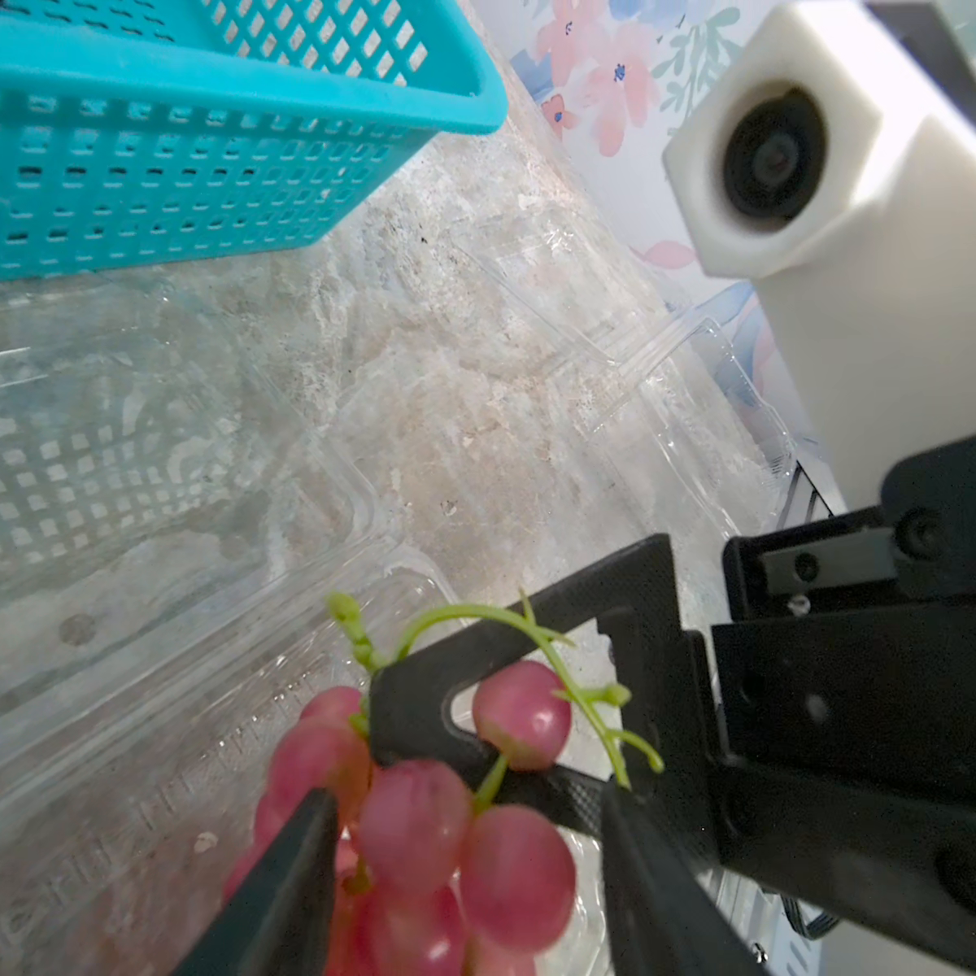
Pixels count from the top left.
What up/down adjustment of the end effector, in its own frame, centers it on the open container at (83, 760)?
Down 4.0 cm
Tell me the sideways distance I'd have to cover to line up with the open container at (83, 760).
Left 10.7 cm
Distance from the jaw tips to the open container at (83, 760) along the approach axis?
4.2 cm
